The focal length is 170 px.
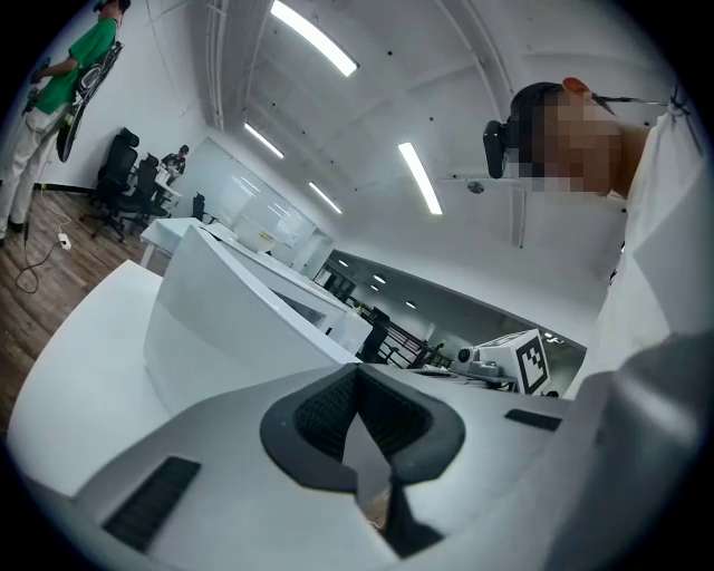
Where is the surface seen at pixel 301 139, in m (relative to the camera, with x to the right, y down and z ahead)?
(-1.451, -3.824, 3.619)

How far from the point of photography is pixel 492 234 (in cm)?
277.9

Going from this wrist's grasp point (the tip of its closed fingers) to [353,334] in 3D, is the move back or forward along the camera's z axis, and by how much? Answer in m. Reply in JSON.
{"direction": "forward", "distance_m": 0.314}

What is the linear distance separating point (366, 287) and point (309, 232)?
8.966 ft

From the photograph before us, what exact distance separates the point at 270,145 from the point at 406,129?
3133 mm

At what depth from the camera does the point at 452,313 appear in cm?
479.3

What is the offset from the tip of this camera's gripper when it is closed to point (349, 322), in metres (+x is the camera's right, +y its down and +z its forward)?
(-0.023, 0.048, 0.296)

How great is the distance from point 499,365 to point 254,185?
18.992 feet

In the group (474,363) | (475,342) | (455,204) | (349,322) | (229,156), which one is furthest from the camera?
(475,342)

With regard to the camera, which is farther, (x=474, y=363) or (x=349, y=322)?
(x=349, y=322)

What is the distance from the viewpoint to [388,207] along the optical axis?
4.504 m

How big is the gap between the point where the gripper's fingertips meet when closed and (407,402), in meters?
0.048

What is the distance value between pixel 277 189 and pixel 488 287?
5900 mm

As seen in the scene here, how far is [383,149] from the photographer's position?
2.832 metres

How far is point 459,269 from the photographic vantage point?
9.971ft

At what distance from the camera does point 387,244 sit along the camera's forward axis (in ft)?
14.365

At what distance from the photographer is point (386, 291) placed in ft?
18.454

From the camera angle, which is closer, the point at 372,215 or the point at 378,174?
the point at 378,174

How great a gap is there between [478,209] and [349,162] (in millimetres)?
3155

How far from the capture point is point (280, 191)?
4.542 meters

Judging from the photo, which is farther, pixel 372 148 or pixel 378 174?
pixel 378 174

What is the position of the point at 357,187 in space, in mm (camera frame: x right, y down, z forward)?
(53, -2740, 4530)

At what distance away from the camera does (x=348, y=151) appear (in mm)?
3363

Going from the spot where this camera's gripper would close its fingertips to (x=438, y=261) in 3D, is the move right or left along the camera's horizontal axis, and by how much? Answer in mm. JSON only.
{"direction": "right", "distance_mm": 1762}

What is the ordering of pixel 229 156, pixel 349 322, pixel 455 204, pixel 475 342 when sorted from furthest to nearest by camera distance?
pixel 475 342 → pixel 229 156 → pixel 455 204 → pixel 349 322

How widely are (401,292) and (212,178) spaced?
6601mm

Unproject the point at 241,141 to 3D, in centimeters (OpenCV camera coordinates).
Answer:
(-328.2, -405.5, 341.7)
